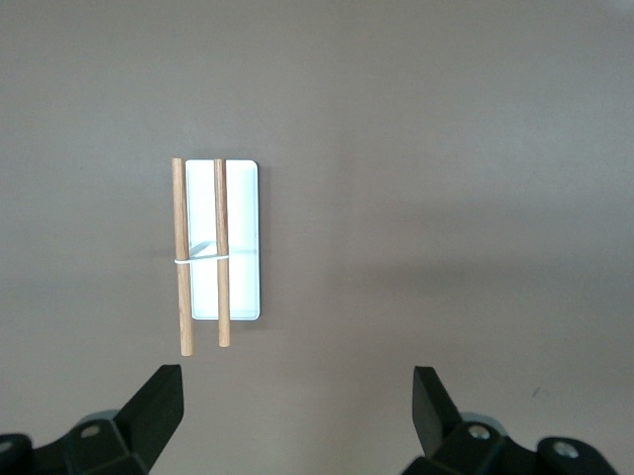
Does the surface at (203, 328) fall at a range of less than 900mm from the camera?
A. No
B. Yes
B.
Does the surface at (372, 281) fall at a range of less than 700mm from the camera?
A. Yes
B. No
A.
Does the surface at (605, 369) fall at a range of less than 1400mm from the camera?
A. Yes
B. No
A.
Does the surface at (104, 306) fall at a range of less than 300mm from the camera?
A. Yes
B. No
B.
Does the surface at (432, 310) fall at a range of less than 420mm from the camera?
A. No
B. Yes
A.
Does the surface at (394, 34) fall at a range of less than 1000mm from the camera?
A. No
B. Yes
B.
